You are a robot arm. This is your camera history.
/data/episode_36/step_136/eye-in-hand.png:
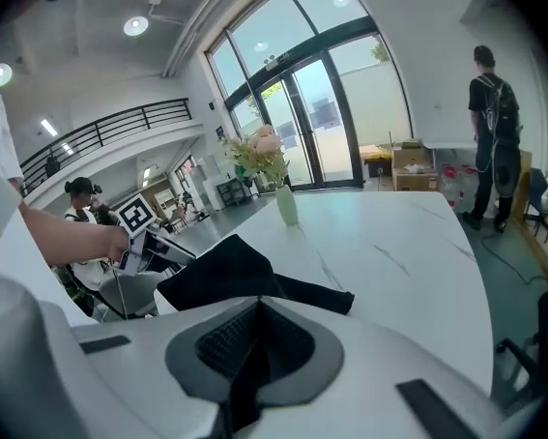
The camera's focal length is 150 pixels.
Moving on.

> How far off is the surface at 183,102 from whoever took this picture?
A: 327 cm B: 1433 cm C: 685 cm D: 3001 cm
A
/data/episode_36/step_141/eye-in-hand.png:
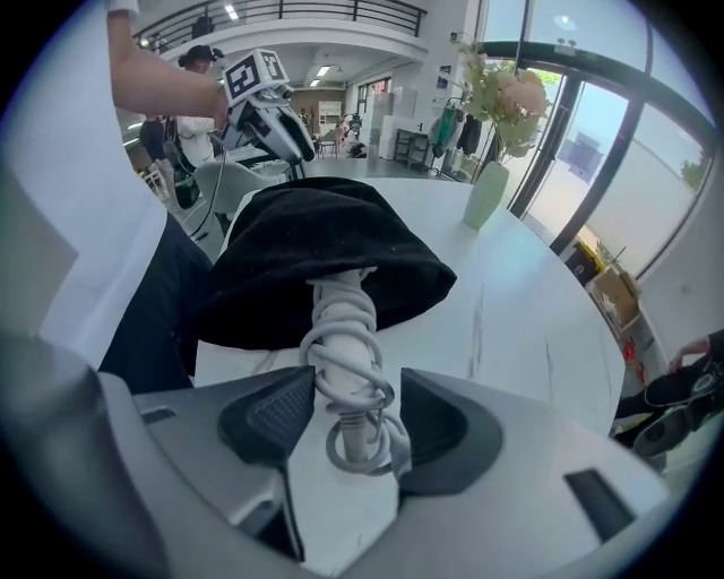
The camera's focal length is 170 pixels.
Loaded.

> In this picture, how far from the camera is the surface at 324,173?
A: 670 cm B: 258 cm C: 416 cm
B
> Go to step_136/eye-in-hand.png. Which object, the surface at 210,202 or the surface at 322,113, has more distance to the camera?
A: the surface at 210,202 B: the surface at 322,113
A
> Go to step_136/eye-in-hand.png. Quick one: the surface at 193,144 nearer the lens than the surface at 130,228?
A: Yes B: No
B
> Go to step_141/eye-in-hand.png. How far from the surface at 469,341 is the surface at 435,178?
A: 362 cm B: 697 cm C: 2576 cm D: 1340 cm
A
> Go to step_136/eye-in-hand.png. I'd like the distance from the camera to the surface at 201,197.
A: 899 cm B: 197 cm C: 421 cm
C
